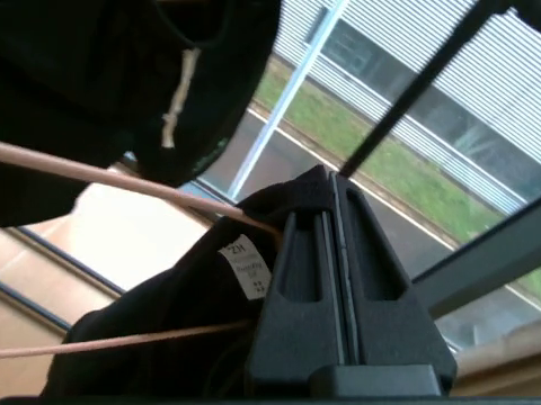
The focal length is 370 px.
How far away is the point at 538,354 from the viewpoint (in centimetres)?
97.1

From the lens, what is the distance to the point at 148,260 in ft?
3.92

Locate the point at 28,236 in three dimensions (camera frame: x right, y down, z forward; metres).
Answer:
(-0.696, 0.100, 1.093)

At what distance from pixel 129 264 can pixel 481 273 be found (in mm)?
1072

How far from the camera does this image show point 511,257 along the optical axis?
0.96 meters

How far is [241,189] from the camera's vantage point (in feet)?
4.96

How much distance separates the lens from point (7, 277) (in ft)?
3.32

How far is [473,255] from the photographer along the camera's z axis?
1.09 metres

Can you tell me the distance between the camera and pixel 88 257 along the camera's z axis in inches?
44.31

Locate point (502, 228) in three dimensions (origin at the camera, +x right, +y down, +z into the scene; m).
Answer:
(0.682, 0.079, 1.022)

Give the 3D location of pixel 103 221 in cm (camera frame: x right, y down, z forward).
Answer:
(-54.0, 6.1, 121.2)

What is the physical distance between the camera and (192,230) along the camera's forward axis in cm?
132.8

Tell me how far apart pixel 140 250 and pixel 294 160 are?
0.60 m

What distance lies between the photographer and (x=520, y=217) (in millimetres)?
977
